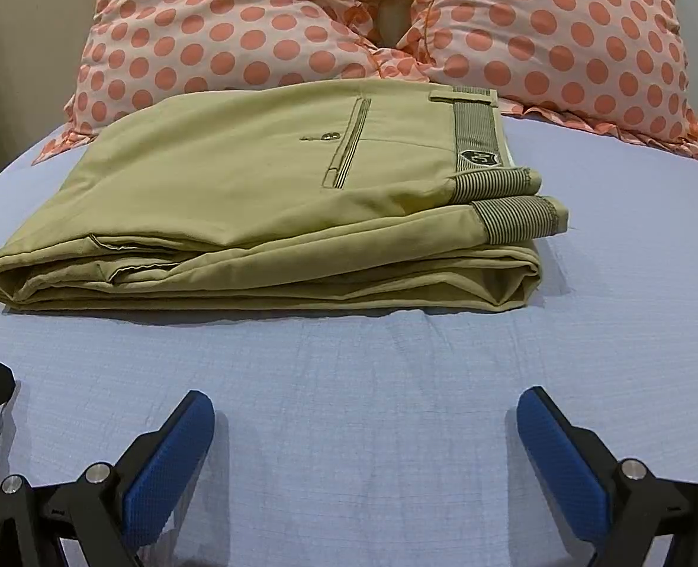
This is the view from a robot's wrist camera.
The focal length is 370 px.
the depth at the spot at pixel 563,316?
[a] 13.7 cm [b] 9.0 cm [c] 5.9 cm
[a] 13.7 cm
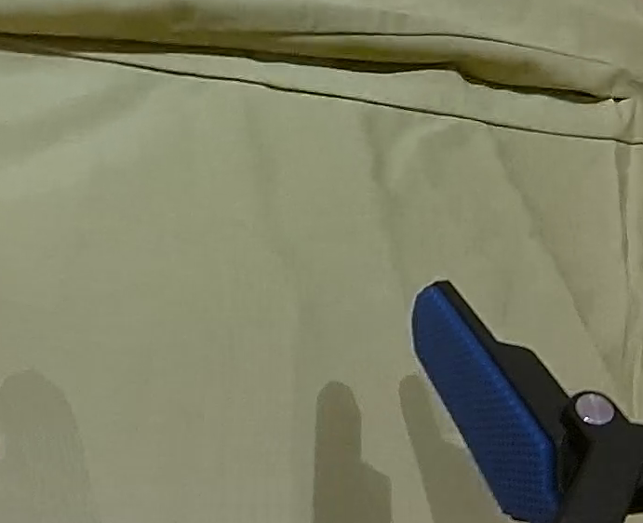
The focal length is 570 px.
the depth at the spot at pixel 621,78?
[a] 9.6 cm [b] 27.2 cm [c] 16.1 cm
[b] 27.2 cm
